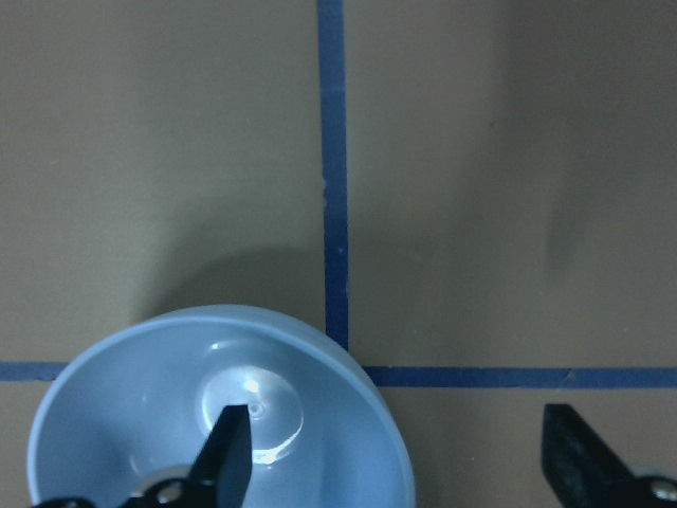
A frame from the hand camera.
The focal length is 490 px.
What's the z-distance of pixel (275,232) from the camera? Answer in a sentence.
From where the picture was taken, pixel (275,232) is about 21.0 cm away.
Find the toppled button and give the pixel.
I don't see any toppled button in this image.
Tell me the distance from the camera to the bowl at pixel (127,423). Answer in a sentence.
The distance between the lens and the bowl at pixel (127,423) is 20.8 cm.
